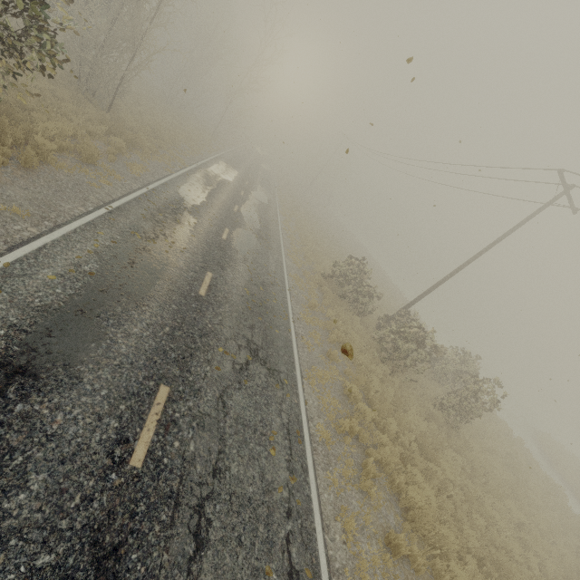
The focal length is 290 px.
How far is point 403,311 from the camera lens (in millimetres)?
16609

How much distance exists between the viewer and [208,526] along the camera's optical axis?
168 inches

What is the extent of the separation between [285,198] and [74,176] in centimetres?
2950

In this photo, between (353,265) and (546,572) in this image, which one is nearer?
(546,572)

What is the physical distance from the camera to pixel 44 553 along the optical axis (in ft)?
10.2

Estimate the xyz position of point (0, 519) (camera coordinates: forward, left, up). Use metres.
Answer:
(3.09, 3.08, -2.44)

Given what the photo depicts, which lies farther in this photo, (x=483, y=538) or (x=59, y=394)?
(x=483, y=538)

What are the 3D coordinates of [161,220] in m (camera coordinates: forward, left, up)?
(10.59, 4.68, 2.53)

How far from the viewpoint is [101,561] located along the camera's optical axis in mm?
3314

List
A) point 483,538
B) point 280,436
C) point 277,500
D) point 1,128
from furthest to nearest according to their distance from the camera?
point 483,538 → point 1,128 → point 280,436 → point 277,500

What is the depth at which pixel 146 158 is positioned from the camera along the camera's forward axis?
49.3 ft

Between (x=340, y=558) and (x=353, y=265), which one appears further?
(x=353, y=265)

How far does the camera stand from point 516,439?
18.7 m

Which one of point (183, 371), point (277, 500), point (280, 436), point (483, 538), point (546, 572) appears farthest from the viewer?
point (546, 572)

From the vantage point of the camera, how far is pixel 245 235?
49.9 ft

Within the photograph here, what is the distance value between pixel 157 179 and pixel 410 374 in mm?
16034

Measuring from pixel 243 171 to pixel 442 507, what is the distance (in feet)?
98.2

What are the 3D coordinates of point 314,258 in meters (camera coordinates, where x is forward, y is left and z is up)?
(21.02, -1.74, 2.27)

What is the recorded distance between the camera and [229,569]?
404cm

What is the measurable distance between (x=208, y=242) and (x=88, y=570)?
9.87 meters

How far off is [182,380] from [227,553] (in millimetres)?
2896

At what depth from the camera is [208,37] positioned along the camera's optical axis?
3048cm
